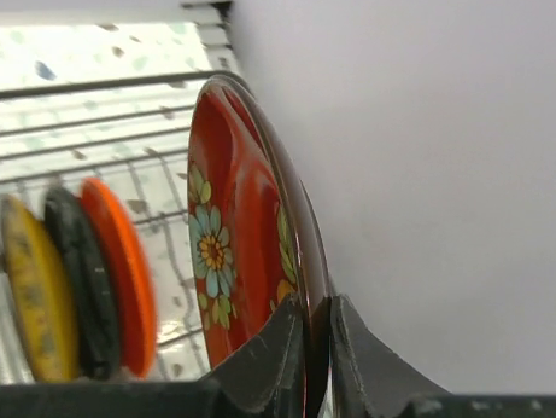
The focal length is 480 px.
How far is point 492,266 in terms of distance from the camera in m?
0.34

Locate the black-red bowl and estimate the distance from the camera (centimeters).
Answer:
(234,238), 20.1 centimeters

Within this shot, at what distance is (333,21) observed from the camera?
450 mm

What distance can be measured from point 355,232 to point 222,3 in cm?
34.1

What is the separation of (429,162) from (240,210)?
23.1 cm

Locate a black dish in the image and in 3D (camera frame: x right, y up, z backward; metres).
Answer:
[81, 286], at (-0.119, -0.048, -0.297)

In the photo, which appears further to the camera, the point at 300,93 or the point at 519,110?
the point at 300,93

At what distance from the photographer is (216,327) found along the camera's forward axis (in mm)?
230

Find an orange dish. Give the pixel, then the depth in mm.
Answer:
[122,274], 300 mm

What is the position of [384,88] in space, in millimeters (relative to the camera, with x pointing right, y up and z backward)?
(91, 102, -406)

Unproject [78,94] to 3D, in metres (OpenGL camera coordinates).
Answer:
(-0.194, 0.111, -0.491)

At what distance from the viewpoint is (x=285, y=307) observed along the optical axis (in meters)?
0.12

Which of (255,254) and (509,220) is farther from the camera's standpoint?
(509,220)

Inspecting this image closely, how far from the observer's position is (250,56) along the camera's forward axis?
60.9cm

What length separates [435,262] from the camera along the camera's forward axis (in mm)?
388

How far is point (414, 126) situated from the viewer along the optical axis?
1.255ft

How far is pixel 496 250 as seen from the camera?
0.33 m

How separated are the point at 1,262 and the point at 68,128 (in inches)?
5.53

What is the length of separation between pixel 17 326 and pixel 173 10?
384 millimetres

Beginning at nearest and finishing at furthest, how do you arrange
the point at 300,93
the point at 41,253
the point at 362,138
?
the point at 41,253, the point at 362,138, the point at 300,93
